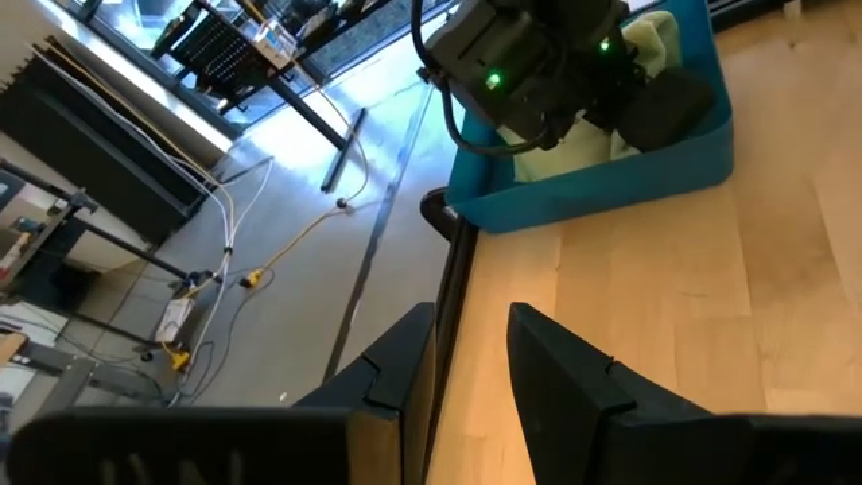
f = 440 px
Input: To put the pale green towel at 587,147 dead centre, is aiming the camera a bit more to the right the correct fix?
Output: yes
Input: After spinning the image half a turn, is the pale green towel at 587,147 on the right-hand side?
Output: no
